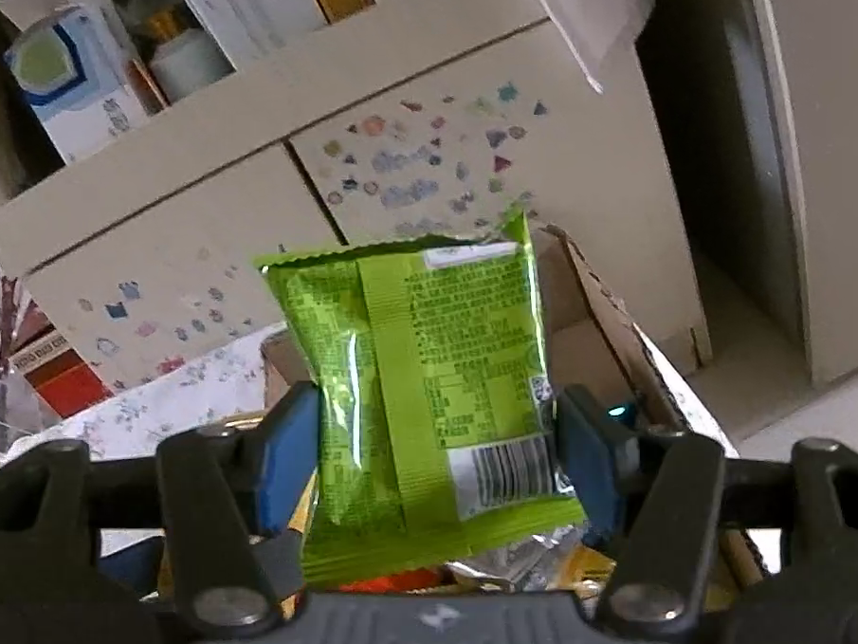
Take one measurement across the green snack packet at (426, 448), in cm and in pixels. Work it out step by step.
Actual span ≈ 6.3 cm
Endpoints: (390, 242), (446, 561)
Span in the image = √((446 − 390)² + (561 − 242)²) = 324 px
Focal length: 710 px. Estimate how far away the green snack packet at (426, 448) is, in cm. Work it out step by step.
Depth = focal length × actual span ÷ span in the image = 710 × 6.3 ÷ 324 = 13.8 cm
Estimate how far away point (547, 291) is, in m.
0.421
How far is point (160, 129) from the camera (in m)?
0.490
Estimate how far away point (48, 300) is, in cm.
54.0
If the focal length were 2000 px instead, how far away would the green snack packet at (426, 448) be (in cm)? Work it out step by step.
Depth = focal length × actual span ÷ span in the image = 2000 × 6.3 ÷ 324 = 38.9 cm
